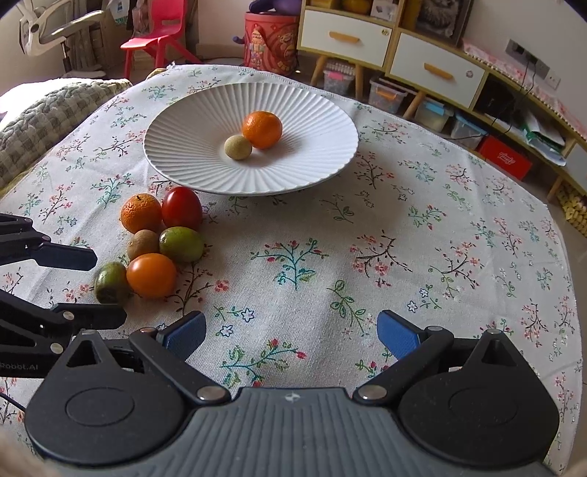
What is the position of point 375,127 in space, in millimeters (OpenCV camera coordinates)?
(116, -169, 338)

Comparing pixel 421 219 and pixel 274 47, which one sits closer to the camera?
pixel 421 219

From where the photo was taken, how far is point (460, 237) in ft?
0.811

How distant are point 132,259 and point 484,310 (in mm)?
301

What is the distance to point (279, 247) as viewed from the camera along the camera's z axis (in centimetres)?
21.2

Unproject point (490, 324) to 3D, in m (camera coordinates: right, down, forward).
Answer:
(0.181, 0.068, 0.193)

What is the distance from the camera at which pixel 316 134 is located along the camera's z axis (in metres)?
0.268

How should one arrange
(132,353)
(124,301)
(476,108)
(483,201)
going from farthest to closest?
(476,108) → (483,201) → (124,301) → (132,353)

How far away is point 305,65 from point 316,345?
1.362 meters

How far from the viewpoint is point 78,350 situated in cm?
6.3

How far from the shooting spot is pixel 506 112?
0.765 metres

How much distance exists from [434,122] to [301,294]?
1182mm

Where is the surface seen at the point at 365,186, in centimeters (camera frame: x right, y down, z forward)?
(7.6, -6.4, 26.6)

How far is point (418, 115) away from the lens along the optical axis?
39.62 inches

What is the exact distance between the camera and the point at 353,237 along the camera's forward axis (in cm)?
22.5

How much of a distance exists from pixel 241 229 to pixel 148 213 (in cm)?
7.7

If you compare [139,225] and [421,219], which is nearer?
[139,225]

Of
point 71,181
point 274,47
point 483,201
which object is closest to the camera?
point 71,181

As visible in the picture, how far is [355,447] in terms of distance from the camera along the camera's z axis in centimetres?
4.0

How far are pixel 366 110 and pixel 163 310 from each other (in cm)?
37.3

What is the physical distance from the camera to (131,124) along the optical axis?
29.4 cm

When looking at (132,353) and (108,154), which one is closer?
(132,353)

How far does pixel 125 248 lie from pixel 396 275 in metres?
0.224
